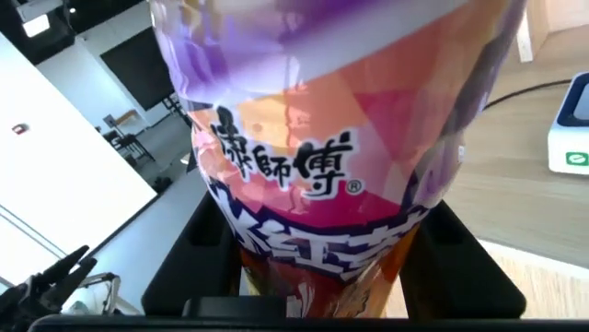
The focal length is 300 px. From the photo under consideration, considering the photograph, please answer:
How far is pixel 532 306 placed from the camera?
0.241 meters
